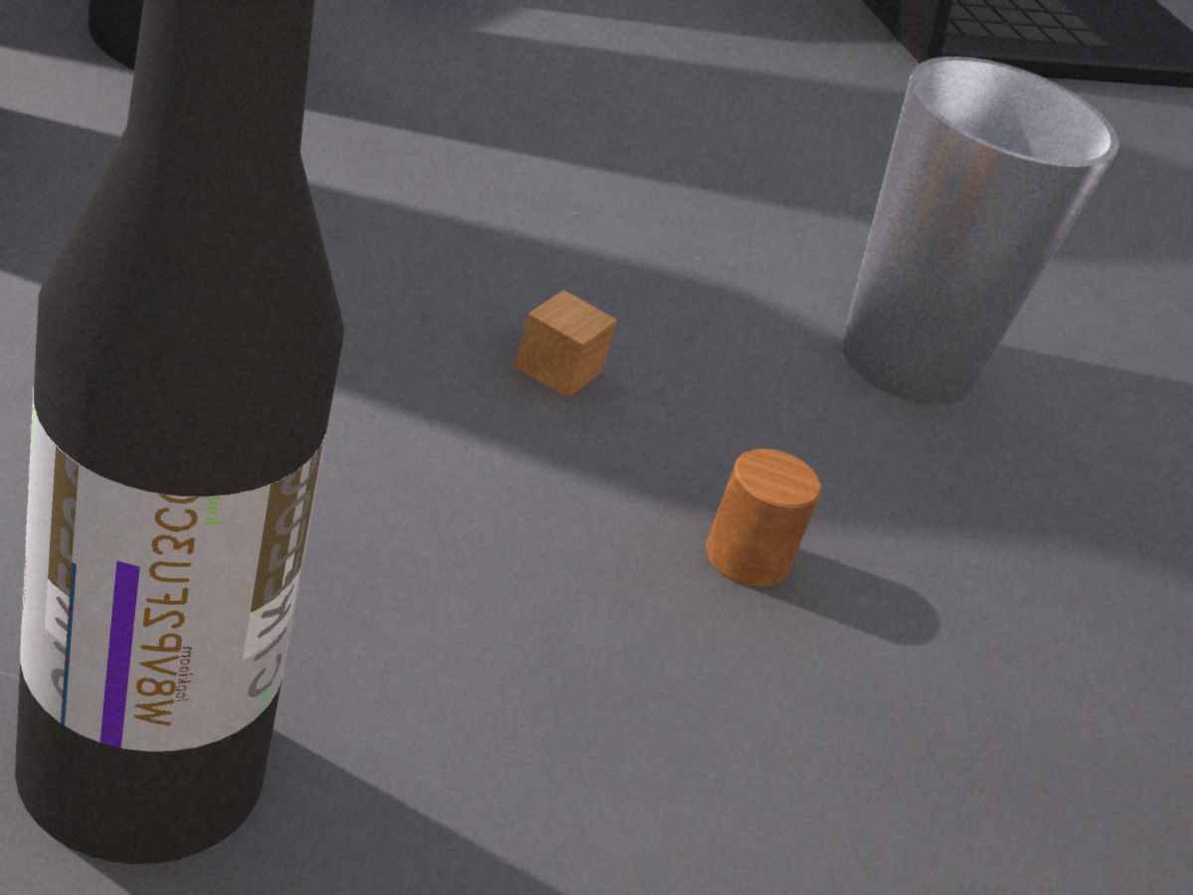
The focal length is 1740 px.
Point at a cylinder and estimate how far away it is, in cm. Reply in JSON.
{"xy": [763, 517], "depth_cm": 52.4}
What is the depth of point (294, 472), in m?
0.355
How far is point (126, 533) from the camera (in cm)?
34.7
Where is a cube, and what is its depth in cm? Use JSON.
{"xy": [565, 343], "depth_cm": 58.6}
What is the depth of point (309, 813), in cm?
43.3
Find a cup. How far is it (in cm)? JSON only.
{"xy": [967, 221], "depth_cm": 59.1}
